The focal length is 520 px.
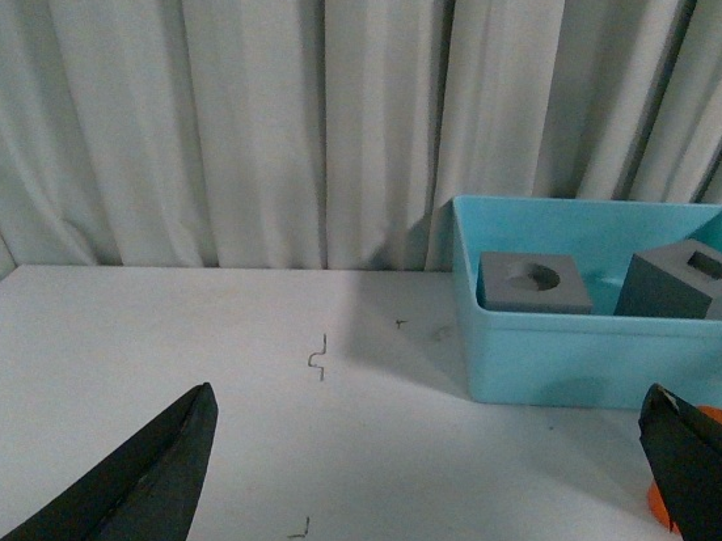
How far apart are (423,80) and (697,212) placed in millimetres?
346

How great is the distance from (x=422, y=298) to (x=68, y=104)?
1.423ft

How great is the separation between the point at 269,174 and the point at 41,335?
0.951 ft

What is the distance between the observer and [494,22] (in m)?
0.486

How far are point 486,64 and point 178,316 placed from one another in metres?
0.411

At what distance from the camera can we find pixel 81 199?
0.615 metres

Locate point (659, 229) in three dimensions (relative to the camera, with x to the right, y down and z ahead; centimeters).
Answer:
(34.5, -4.7, 59.5)

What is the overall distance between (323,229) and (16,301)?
356mm

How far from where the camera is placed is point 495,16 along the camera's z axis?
483 millimetres

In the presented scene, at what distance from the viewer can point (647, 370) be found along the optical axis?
16.63 inches

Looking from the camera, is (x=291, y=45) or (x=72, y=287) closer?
(x=291, y=45)

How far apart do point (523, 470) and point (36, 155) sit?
58.4cm

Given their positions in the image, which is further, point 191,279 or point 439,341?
point 191,279

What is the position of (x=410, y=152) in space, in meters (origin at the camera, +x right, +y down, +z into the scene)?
(0.054, -0.126, 0.564)

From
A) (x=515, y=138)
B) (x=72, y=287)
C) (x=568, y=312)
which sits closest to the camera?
(x=568, y=312)

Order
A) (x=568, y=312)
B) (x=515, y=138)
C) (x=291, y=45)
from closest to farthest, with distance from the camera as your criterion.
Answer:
(x=568, y=312) < (x=291, y=45) < (x=515, y=138)

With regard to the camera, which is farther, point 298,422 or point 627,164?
point 627,164

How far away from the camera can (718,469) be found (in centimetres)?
7.8

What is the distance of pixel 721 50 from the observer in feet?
1.666

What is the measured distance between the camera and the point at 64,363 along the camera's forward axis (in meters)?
0.508

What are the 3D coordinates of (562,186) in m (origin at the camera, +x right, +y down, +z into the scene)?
(0.236, -0.098, 0.607)

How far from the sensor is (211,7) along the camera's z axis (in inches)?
19.08

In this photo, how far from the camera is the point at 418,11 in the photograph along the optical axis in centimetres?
49.1
